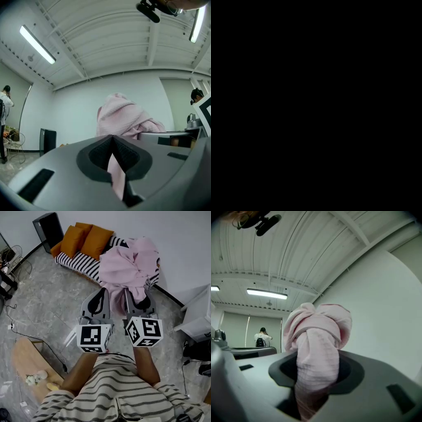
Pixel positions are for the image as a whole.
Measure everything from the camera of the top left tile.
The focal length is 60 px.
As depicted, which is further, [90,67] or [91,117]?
[90,67]

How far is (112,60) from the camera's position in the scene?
1507 mm

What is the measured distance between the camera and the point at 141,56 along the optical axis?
1261mm

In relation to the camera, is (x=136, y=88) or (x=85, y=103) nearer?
(x=136, y=88)

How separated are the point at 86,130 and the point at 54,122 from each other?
142.8 cm

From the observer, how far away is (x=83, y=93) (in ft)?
6.316

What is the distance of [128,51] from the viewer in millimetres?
1211

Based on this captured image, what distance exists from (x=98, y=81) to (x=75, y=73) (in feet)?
2.924

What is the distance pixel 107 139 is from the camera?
92 mm

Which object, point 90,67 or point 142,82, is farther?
point 90,67

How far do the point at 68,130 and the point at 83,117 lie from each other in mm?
646

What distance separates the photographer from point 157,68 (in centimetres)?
129.2

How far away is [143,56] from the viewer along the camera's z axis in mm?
1244

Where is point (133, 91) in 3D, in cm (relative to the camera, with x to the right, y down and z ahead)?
(68.9, -34.1, 141.5)

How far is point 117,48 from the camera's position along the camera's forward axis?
117.9 centimetres

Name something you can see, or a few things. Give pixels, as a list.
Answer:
- cloth [117, 175]
- person [7, 100]

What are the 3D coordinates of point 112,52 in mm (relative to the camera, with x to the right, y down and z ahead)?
(156, -1339, 1282)

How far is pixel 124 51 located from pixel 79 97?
1838 mm
